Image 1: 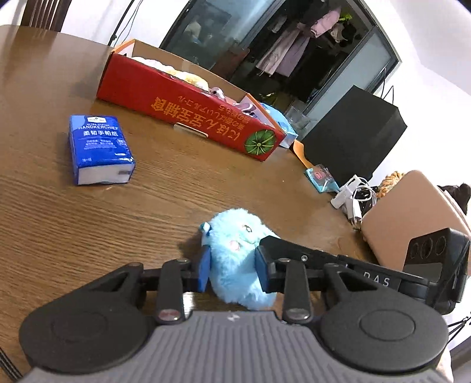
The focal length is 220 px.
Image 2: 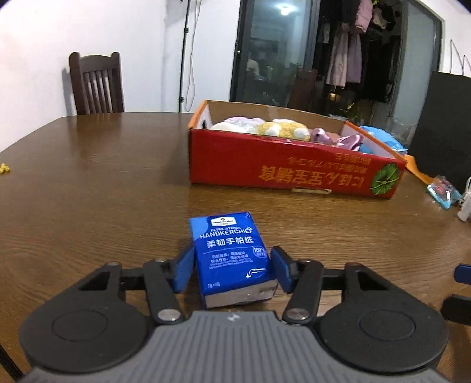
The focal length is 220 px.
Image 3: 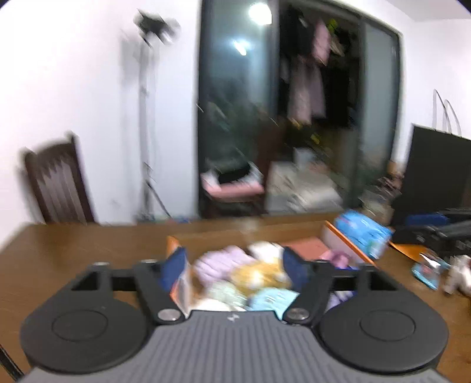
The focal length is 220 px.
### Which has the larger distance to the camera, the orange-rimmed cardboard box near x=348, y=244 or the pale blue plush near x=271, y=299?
orange-rimmed cardboard box

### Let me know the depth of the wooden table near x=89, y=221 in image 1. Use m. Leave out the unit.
0.13

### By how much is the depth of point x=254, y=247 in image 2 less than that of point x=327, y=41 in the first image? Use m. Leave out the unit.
2.30

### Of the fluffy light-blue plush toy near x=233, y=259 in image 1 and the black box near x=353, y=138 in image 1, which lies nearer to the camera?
fluffy light-blue plush toy

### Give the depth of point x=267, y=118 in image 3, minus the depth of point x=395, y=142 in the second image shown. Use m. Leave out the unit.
1.23

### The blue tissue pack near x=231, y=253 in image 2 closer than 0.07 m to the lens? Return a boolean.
False

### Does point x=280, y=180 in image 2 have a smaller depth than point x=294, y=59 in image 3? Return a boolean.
True

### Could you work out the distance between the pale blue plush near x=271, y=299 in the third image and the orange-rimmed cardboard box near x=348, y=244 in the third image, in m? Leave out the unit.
0.19

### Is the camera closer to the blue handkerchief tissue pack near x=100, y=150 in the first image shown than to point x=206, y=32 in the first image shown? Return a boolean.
True

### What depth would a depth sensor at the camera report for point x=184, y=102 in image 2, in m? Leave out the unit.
1.67

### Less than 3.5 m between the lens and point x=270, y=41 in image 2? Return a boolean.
True

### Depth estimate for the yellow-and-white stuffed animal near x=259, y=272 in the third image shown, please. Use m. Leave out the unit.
0.32

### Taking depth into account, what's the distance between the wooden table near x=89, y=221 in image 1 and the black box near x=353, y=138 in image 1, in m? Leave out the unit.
0.65

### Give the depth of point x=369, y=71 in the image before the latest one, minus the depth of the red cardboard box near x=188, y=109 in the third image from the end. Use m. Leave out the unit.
2.04

